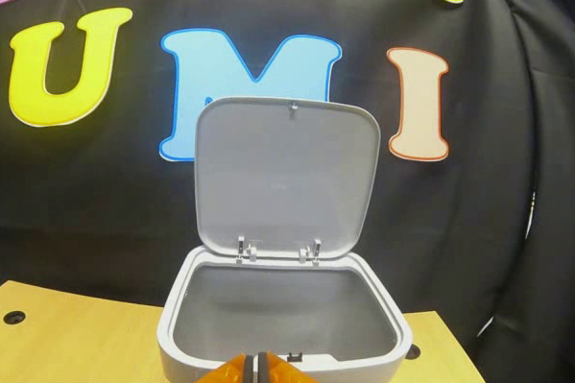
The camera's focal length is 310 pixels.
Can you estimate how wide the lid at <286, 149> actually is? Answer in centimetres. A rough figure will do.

roughly 19 cm

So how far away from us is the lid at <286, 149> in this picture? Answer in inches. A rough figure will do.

roughly 11 in

